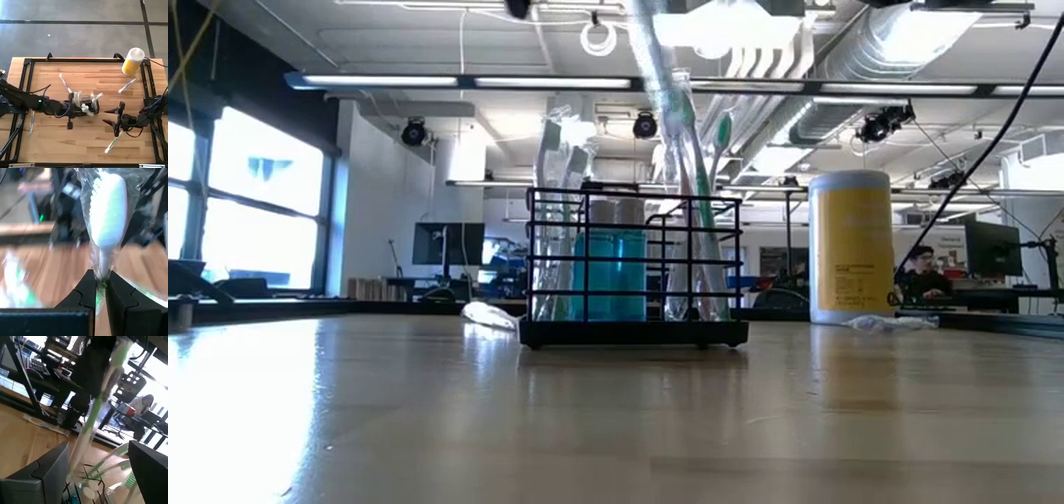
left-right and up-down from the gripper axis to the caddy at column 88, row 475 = left: 7 mm / down: 152 mm
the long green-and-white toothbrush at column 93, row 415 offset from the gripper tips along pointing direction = 84 mm
